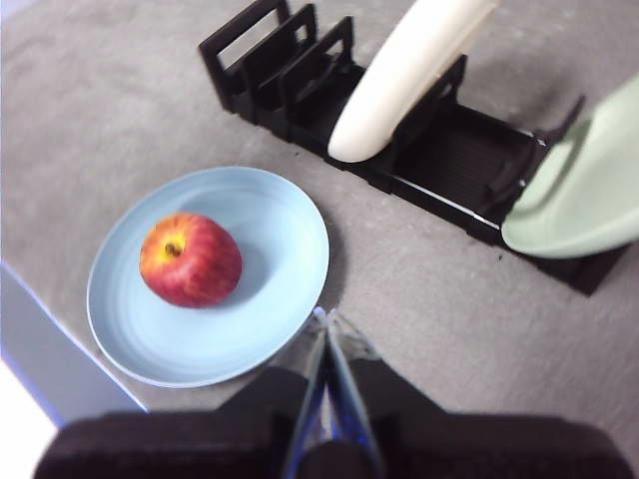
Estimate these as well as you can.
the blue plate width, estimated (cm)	20.0
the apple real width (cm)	7.5
